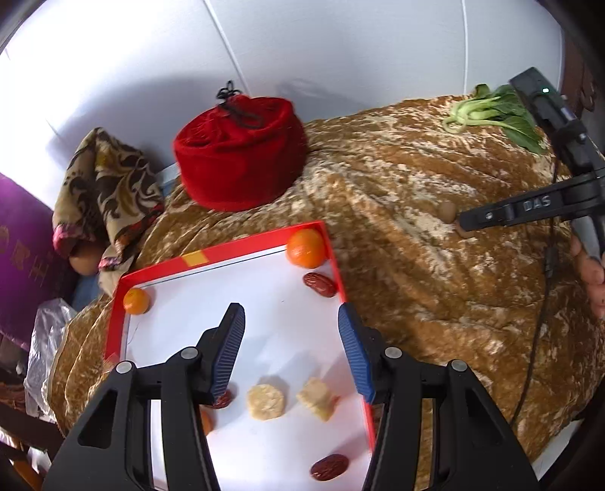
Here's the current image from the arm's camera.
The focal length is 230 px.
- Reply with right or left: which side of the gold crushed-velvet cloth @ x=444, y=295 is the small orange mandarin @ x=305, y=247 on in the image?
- Left.
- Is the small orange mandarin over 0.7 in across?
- Yes.
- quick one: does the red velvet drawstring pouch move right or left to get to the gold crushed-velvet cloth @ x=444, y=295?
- Right.
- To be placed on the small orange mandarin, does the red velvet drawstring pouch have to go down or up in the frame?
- Down.
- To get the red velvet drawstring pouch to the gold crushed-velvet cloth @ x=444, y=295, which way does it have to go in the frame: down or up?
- Down.
